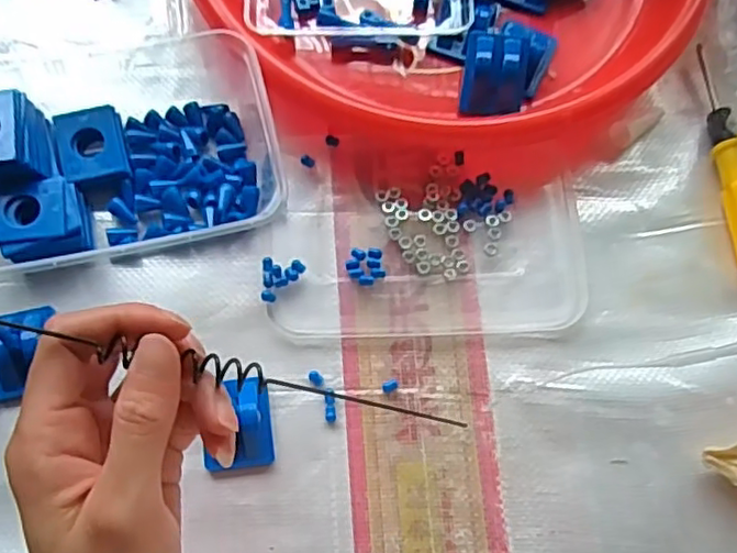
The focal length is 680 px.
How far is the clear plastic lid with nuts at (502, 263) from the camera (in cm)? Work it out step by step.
Opposite edges: (263, 257), (586, 257)
Physical span ≈ 17.2 cm
Span in the image = 586 − 263 = 323 px
Depth = focal length × physical span ÷ span in the image = 680 × 17.2 ÷ 323 = 36.2 cm
